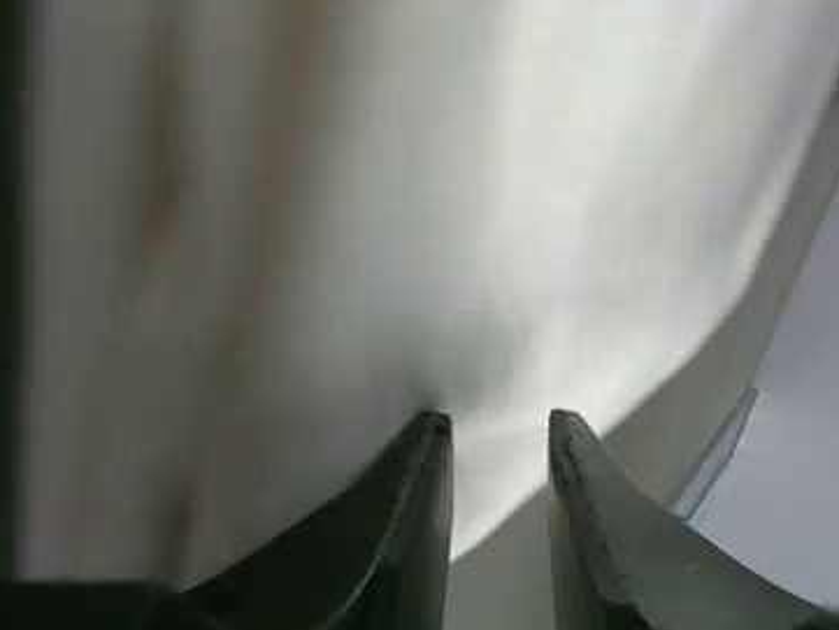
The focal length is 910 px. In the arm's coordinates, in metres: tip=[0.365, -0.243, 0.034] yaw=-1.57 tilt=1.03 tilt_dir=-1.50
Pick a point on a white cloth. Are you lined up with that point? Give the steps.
White cloth: pixel (438, 59)
Spot straight below the gripper: (407, 390)
Error right in the picture ≈ 0.012 m
Error up in the picture ≈ 0.057 m
Picture right, in the arm's axes = (cos(yaw), sin(yaw)) = (cos(-1.57), sin(-1.57)) = (0.001, -1.000)
Picture up, in the arm's axes = (-sin(yaw), cos(yaw)) = (1.000, 0.001)
Move = error right × picture right + error up × picture up = 0.012 × (0.001, -1.000) + 0.057 × (1.000, 0.001) = (0.057, -0.012) m
Target = tip + move = (0.365, -0.243) + (0.057, -0.012) = (0.422, -0.255) m
Distance to move = √(0.057² + (-0.012)²) = 0.058 m
Lined up (within 0.02 m)? 0.058 ≥ 0.02, so no
